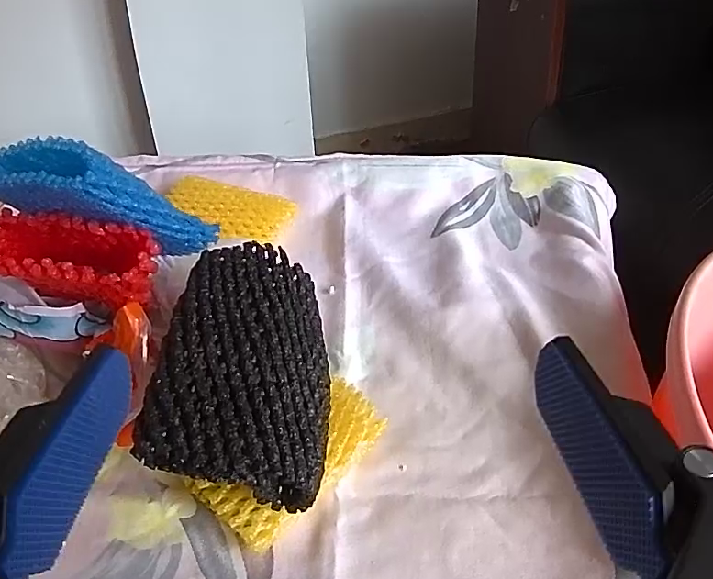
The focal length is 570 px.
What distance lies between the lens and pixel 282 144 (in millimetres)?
960

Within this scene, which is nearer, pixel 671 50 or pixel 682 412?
pixel 682 412

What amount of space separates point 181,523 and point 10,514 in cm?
15.5

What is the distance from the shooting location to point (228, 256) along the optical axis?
0.22m

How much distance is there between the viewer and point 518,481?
0.22 m

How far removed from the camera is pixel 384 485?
0.728 feet

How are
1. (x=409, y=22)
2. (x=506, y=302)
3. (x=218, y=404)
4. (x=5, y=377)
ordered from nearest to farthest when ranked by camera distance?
(x=218, y=404) → (x=5, y=377) → (x=506, y=302) → (x=409, y=22)

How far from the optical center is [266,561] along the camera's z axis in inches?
7.78

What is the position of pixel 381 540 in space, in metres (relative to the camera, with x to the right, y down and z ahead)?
(0.010, 0.098, 0.204)

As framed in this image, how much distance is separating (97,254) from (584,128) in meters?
0.68

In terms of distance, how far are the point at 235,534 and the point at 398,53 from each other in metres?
1.17

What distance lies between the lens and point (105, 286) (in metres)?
0.18

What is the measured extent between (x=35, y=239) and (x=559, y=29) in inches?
27.48

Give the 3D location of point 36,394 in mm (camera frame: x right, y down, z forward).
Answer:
(-140, 52, 220)

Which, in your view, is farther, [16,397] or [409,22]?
[409,22]

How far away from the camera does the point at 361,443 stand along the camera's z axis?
0.730ft

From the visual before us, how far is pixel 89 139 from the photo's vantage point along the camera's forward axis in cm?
92.2

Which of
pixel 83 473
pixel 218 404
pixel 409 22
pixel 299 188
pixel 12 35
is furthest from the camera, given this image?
pixel 409 22

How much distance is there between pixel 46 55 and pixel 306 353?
0.87 m

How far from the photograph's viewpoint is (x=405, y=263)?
31.1 centimetres

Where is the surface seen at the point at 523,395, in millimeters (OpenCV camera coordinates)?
(75, 50, 246)

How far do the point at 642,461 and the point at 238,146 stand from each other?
3.043 feet

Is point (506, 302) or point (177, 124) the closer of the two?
point (506, 302)
